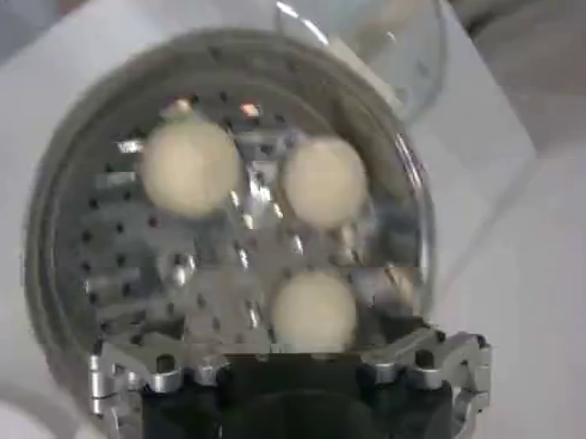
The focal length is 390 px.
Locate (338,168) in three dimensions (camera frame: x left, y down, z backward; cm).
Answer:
(-3.5, -4.0, -31.3)

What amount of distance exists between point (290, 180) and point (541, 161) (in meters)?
0.576

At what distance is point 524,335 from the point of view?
0.488 m

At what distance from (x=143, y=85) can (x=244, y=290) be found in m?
0.178

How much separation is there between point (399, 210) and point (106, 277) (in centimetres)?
24.5

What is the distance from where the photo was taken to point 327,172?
1.026 ft

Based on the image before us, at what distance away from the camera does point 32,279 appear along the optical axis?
0.665ft

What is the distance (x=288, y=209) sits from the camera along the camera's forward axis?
0.347m

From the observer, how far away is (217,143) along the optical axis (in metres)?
0.280

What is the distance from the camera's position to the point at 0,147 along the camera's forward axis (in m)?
0.377

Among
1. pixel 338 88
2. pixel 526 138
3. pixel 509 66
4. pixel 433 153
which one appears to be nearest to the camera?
pixel 338 88

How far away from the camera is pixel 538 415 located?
1.355 ft

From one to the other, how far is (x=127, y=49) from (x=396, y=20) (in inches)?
15.13

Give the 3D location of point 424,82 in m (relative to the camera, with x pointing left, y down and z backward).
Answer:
(-0.199, -0.209, -0.614)

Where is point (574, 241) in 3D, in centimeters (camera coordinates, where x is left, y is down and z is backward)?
(-37.2, 2.9, -54.1)

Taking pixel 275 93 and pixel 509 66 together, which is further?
pixel 509 66

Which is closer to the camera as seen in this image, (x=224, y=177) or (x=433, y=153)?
(x=224, y=177)

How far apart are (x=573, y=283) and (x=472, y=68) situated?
366mm

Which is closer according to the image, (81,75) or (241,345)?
(241,345)

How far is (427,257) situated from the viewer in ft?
1.068

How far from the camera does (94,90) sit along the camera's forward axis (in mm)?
219

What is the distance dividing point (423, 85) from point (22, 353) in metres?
0.633

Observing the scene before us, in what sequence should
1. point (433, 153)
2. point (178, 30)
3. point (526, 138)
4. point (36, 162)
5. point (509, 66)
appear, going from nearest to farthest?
point (36, 162), point (178, 30), point (433, 153), point (526, 138), point (509, 66)
